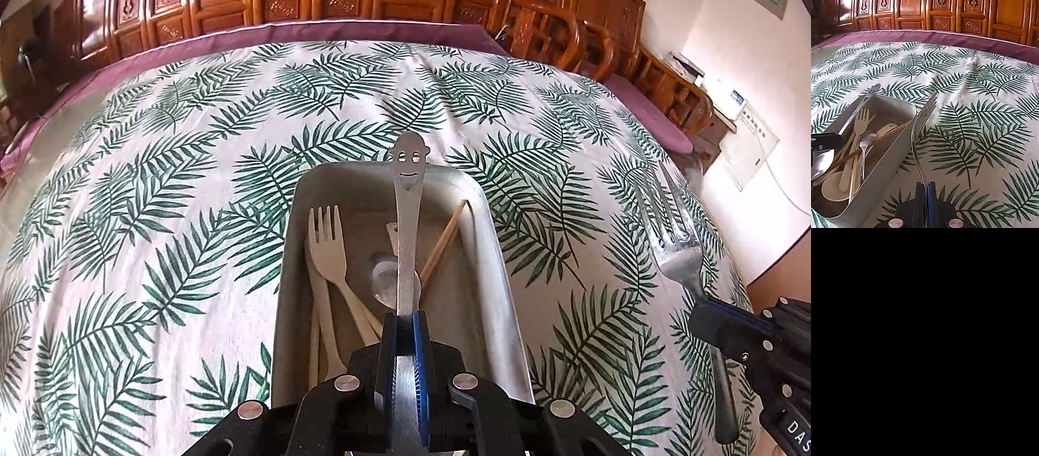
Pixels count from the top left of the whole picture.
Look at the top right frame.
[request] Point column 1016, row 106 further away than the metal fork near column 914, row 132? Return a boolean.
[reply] True
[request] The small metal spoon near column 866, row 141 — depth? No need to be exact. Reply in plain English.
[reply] The camera is 26cm from the small metal spoon near column 866, row 141.
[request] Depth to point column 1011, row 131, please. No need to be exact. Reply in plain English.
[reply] Roughly 30cm.
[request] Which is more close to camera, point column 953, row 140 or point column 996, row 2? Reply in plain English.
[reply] Point column 953, row 140 is the nearer one.
